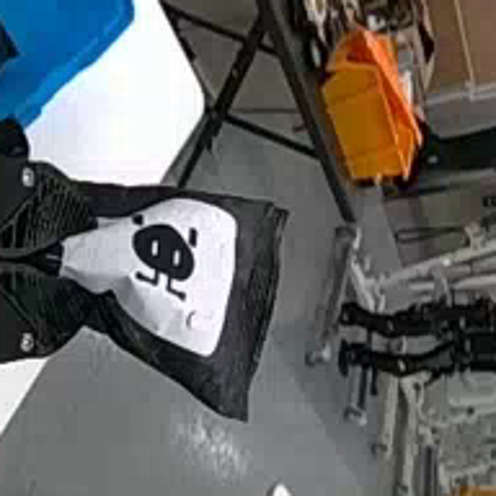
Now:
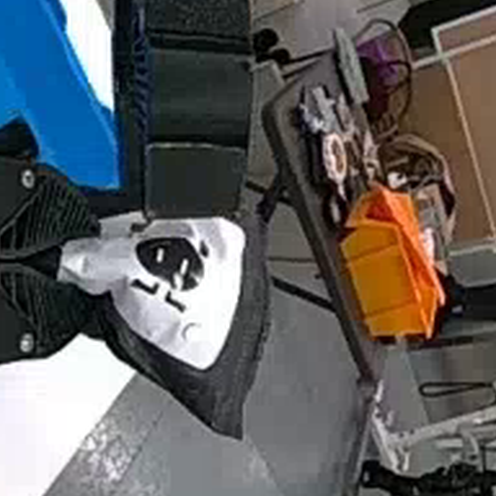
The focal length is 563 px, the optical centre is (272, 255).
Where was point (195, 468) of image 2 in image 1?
hidden
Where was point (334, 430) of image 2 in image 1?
[316, 275]
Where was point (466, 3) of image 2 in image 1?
out of view
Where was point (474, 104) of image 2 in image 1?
out of view
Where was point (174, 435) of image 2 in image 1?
hidden
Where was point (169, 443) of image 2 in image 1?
hidden
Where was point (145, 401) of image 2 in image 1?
hidden
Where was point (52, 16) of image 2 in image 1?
out of view
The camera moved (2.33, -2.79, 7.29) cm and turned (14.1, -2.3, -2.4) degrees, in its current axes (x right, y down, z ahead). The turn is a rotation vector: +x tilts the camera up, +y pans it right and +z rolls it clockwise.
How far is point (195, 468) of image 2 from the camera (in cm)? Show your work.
In image 1: hidden, so can't triangulate
Estimated depth ≈ 195.1 cm
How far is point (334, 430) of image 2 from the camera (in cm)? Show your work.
In image 1: (316, 275)
Lens distortion: small
Corrected for the turn = (316, 275) rotated by (-14.1, 2.3, 2.4) degrees = (337, 421)
Disparity in y = 421 - 430 = -9 px, too small to triangulate
Estimated depth ≈ 305.6 cm
